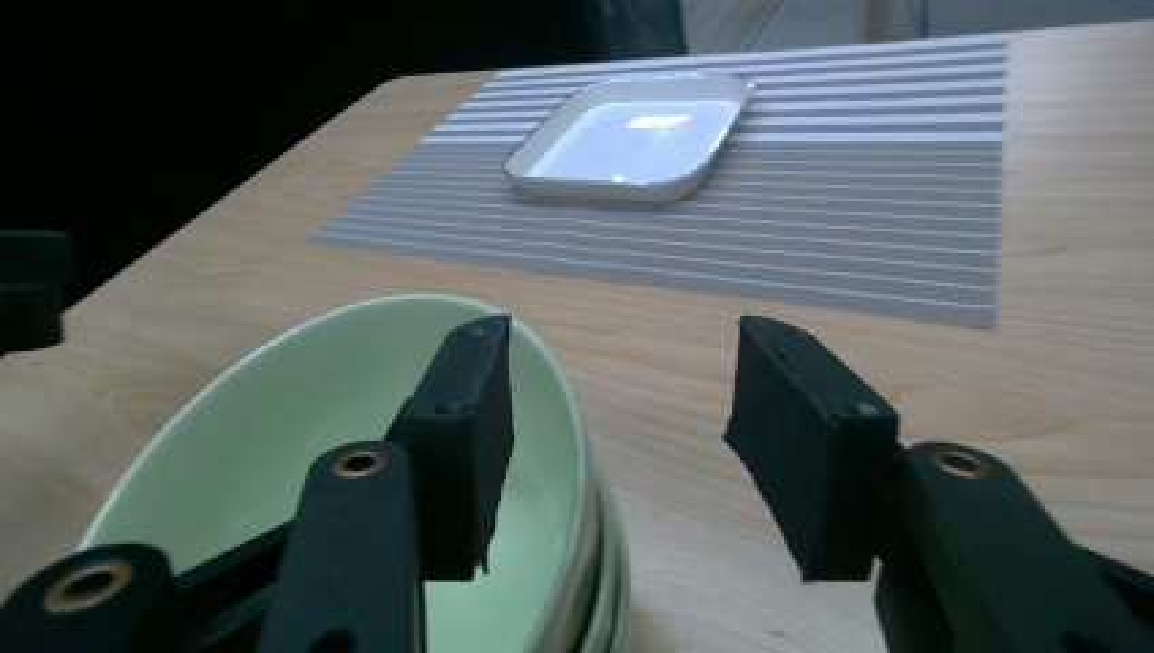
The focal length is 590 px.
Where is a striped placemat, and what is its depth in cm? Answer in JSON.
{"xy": [839, 216], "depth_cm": 31.8}
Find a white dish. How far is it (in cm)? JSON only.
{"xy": [627, 142], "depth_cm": 43.4}
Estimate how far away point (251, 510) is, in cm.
16.6
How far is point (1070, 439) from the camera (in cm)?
20.3
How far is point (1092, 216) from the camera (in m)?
0.272
